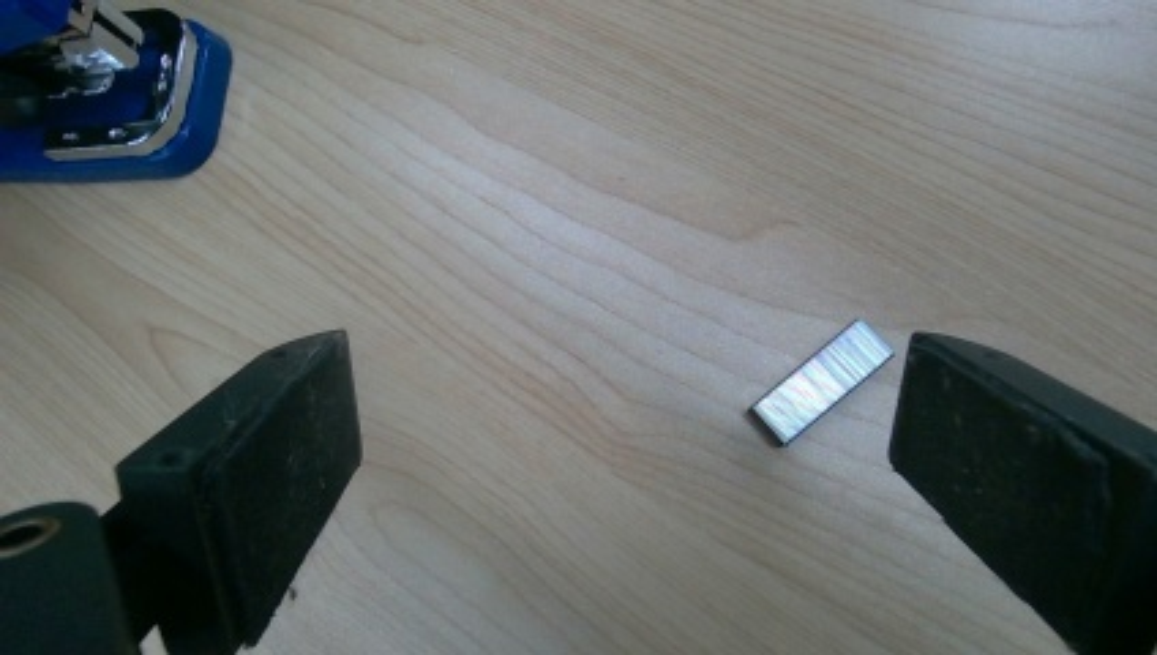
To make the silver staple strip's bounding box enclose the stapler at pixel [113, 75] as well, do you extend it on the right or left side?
Left.

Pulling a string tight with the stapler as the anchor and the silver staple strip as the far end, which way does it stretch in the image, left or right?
Right.

